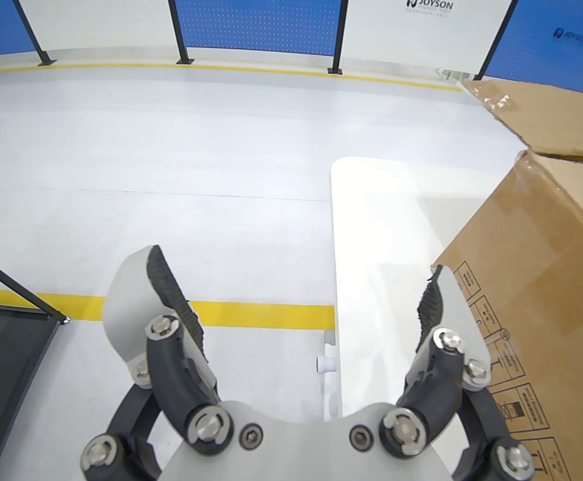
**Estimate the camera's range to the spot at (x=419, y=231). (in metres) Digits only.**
0.35

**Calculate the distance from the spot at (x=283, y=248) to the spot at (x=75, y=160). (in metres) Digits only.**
1.34

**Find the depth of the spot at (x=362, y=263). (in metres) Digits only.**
0.31

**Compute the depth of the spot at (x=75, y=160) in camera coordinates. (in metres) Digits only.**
1.51

